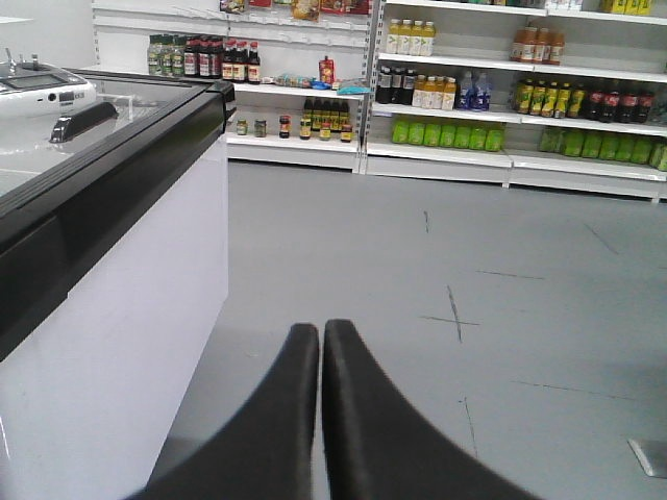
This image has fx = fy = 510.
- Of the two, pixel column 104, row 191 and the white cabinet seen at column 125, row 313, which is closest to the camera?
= pixel column 104, row 191
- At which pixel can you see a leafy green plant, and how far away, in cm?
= No leafy green plant visible.
